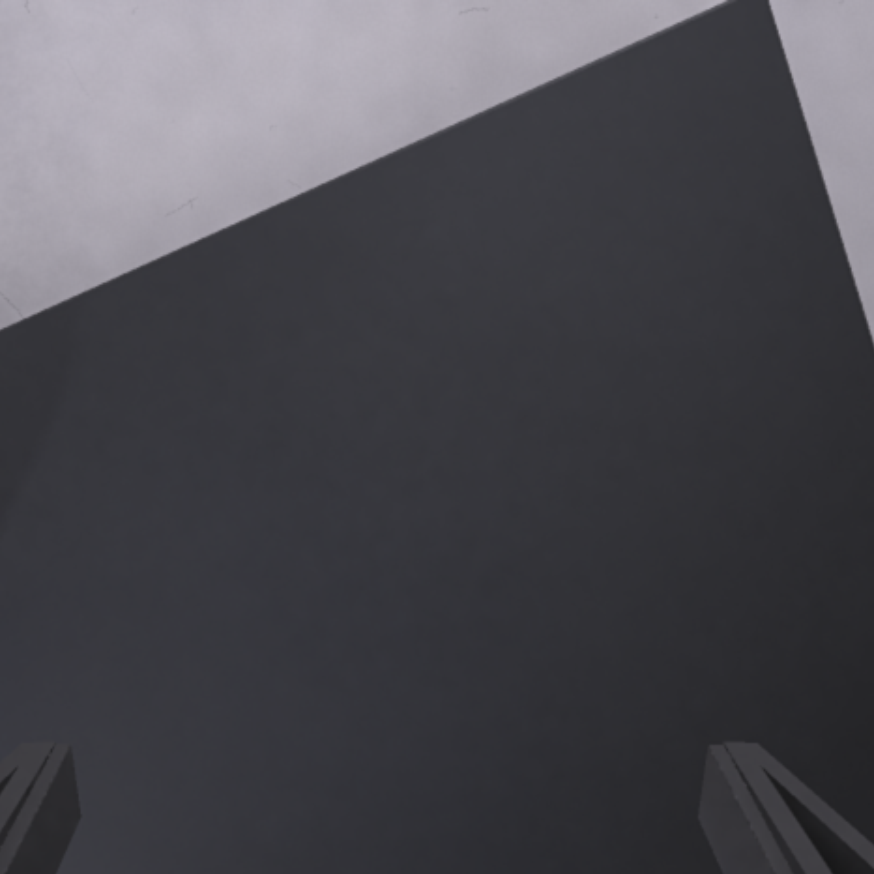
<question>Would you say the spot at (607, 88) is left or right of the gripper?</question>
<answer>Right</answer>
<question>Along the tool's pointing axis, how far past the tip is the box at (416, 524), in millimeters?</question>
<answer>89mm</answer>
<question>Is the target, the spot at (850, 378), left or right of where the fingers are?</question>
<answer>Right</answer>
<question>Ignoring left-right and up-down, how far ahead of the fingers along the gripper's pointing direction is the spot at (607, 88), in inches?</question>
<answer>4.2in</answer>
